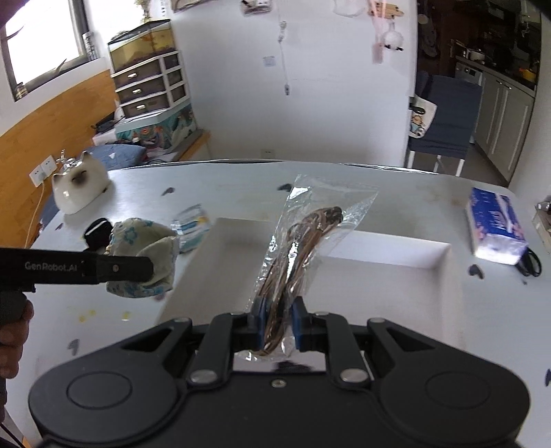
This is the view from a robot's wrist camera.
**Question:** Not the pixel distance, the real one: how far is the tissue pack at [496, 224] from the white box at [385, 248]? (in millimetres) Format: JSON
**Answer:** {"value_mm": 181}

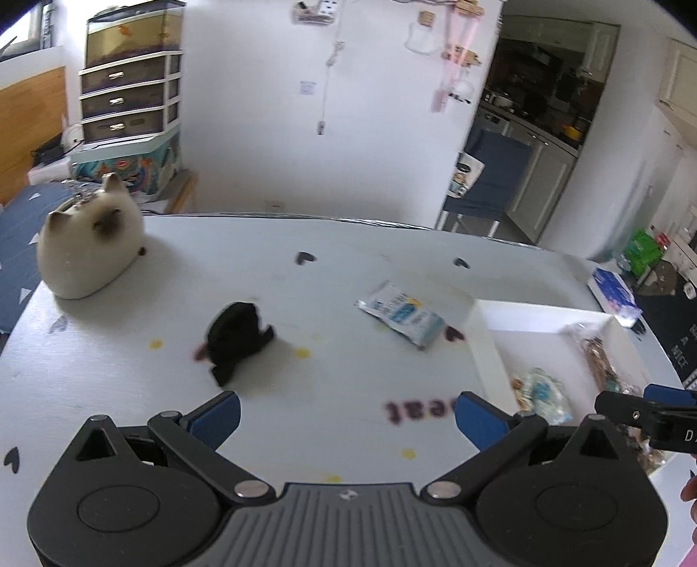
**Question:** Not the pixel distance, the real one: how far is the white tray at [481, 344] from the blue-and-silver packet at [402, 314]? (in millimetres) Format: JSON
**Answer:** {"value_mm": 101}

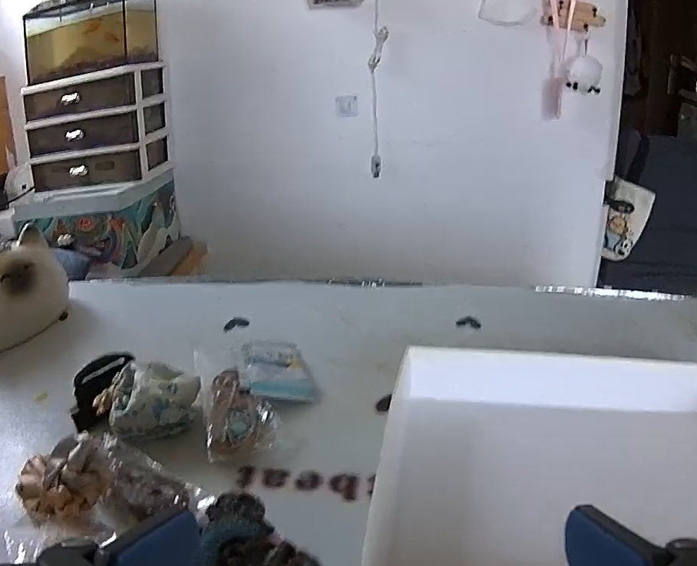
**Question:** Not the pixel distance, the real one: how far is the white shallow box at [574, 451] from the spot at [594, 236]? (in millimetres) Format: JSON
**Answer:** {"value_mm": 1159}

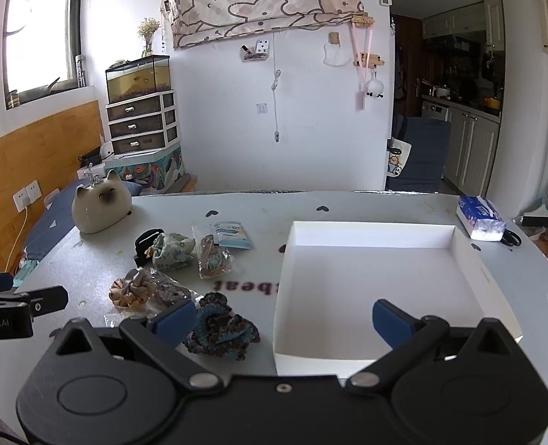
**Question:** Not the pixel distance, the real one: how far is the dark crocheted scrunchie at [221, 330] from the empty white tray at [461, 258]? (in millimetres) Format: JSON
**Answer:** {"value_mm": 412}

